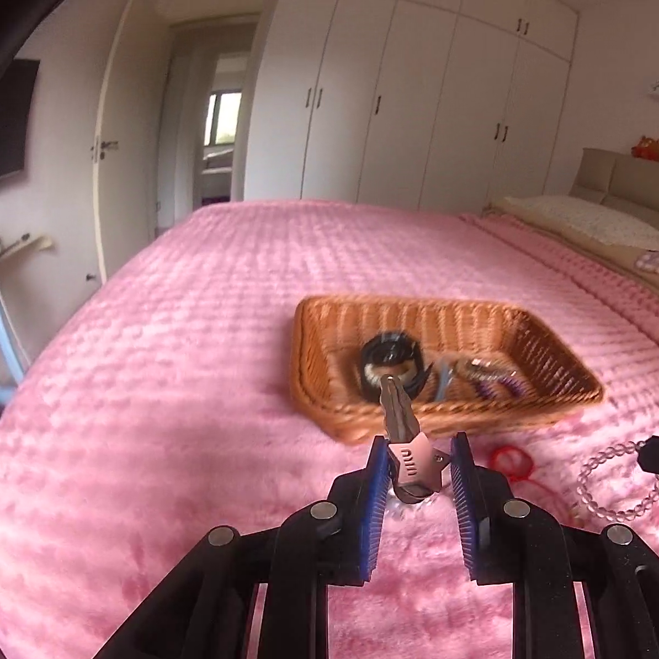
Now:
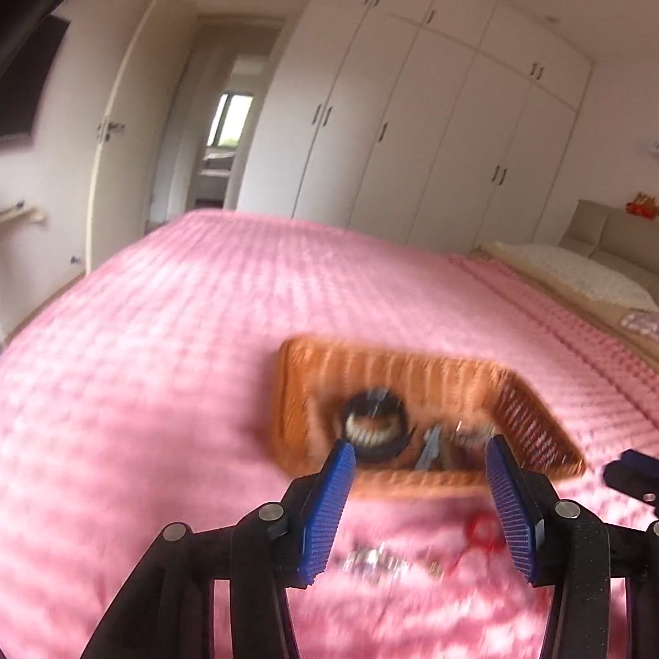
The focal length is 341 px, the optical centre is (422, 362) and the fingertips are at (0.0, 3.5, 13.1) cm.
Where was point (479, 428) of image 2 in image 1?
[496, 365]
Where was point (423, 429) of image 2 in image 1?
[438, 367]
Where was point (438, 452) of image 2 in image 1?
[453, 385]
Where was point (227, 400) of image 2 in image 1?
[251, 365]
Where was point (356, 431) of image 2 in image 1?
[376, 378]
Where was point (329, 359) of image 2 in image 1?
[345, 314]
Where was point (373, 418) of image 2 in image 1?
[391, 364]
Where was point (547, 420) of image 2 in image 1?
[564, 356]
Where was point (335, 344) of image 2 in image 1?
[350, 300]
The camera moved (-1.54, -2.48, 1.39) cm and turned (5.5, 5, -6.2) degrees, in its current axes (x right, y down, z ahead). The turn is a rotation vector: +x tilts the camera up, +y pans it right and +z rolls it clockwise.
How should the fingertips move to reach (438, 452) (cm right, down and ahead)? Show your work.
In image 1: (453, 385)
Lens distortion: too large to triangulate
Depth: about 31.5 cm
Right of the camera: about 1.6 cm
Down from the camera: about 8.6 cm
From the fingertips = (right, down, depth) - fingertips = (1.6, 8.6, 31.5) - (0.0, 3.5, 13.1) = (1.6, 5.1, 18.4) cm
Is that point where the fingertips would close? no
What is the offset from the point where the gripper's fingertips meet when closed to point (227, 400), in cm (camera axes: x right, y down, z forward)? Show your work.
In image 1: (251, 365)
Lens distortion: too large to triangulate
Depth: about 29.1 cm
Right of the camera: about -19.0 cm
Down from the camera: about 3.8 cm
From the fingertips = (right, down, depth) - fingertips = (-19.0, 3.8, 29.1) - (0.0, 3.5, 13.1) = (-19.0, 0.3, 16.0) cm
Is that point where the fingertips would close? no
